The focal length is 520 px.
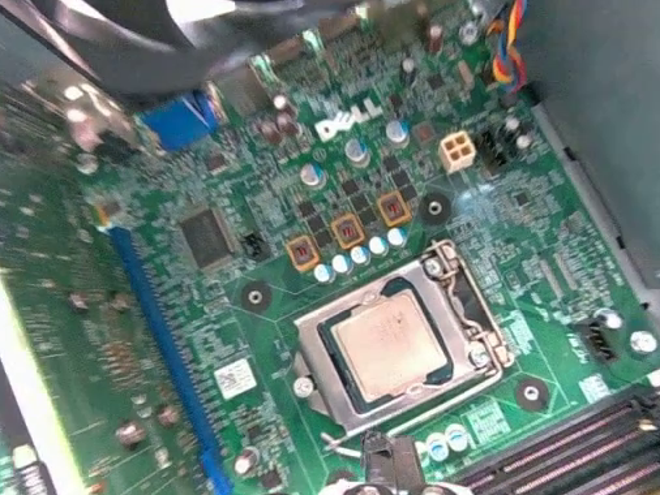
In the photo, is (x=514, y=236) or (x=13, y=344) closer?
(x=13, y=344)

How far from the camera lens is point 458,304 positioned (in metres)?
0.18

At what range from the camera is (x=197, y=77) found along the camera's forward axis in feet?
0.50

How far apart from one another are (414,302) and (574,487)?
0.271 feet

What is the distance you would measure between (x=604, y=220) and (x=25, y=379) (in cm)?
19.3

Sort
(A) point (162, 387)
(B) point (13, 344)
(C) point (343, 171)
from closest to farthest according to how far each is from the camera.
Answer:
(B) point (13, 344)
(A) point (162, 387)
(C) point (343, 171)

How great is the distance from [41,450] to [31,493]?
0.01 metres

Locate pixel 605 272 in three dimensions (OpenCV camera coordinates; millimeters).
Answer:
(101, 9, 182)

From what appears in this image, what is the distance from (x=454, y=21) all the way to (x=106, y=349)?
0.568 ft

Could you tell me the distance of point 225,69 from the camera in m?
0.15

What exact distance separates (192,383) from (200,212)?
0.07 meters

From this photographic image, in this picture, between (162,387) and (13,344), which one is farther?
(162,387)

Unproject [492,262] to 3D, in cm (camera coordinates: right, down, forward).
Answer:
(6.0, 0.6, 18.8)

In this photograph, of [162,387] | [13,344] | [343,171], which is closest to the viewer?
[13,344]

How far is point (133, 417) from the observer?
6.03 inches

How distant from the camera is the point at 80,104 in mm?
189

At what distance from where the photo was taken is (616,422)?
0.555 ft

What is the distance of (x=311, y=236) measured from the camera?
7.75 inches

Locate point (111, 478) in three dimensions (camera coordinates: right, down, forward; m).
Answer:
(-0.055, 0.059, 0.133)

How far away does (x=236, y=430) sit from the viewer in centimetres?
19.1

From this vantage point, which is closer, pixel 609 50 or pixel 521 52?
pixel 609 50

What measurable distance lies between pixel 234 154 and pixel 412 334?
98 millimetres

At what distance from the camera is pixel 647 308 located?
0.617ft
